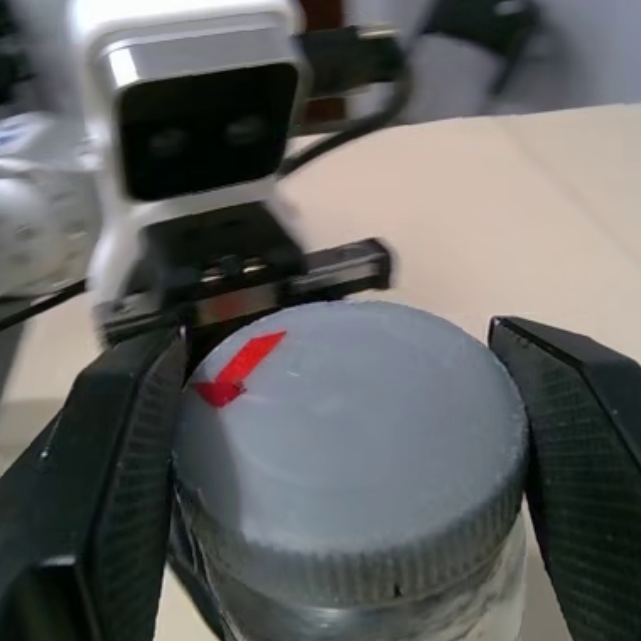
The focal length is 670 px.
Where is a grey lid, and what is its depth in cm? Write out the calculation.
Location: (358, 479)
Opposite edges: (176, 452), (525, 452)
Size in the image = 525 - 176 = 349 px
Real size ≈ 4.3 cm
Distance from the camera = focal length * real size / size in the image = 670 * 4.3 / 349 = 8.3 cm
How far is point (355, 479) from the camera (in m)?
0.077
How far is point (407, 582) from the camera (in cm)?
7.2
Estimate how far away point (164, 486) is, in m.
0.082
